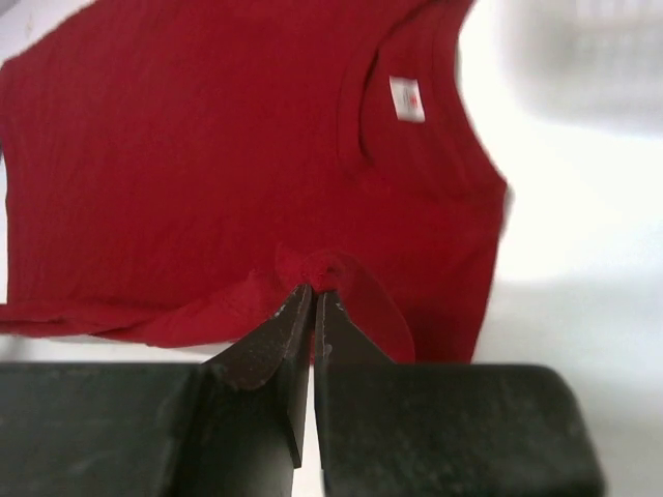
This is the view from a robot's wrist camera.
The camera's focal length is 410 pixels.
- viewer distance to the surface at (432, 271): 27.3 cm.
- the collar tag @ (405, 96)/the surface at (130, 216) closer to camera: The collar tag @ (405, 96).
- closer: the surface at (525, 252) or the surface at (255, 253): The surface at (525, 252).
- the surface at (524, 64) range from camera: 24.9 cm.
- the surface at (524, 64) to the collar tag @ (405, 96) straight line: 7.7 cm.
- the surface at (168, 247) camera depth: 41.0 cm.
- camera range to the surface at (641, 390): 21.4 cm.
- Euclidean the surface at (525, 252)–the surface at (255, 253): 21.3 cm.
